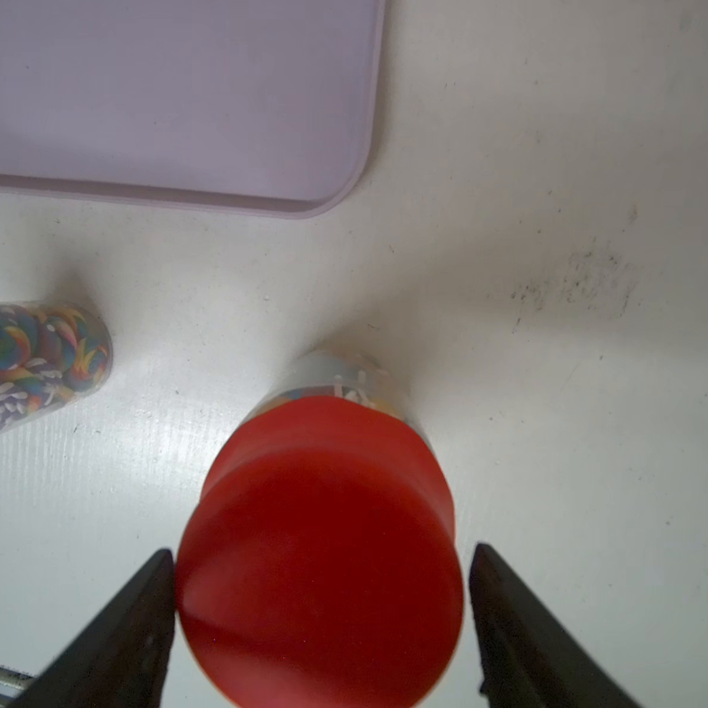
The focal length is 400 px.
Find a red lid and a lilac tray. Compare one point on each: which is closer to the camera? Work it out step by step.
Red lid: pixel (318, 573), depth ≈ 8.3 cm
Lilac tray: pixel (208, 104), depth ≈ 19.7 cm
Depths: 8.3 < 19.7
Answer: red lid
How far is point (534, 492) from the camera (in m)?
0.211
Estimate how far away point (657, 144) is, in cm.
18.5
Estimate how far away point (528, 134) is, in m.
0.189
